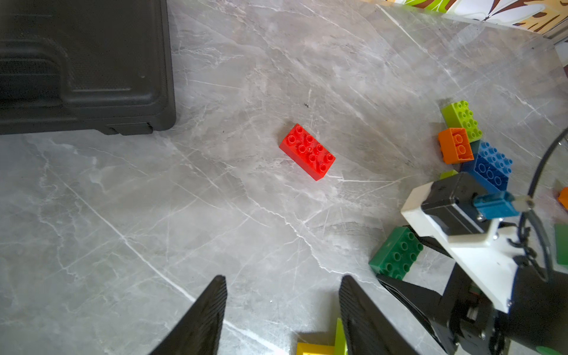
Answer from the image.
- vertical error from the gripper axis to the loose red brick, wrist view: 4 mm up
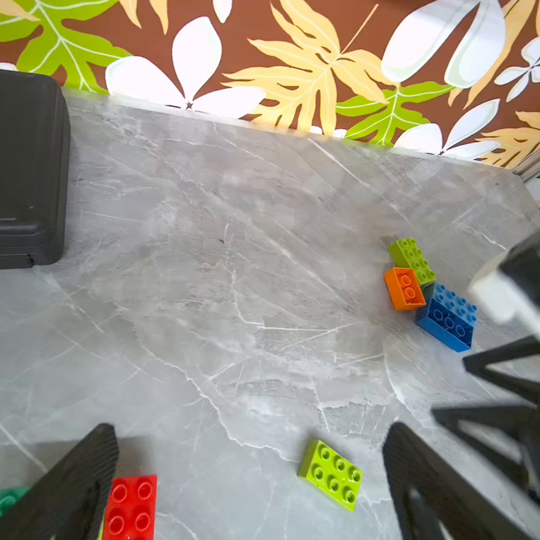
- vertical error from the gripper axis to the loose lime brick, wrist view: 182 mm down
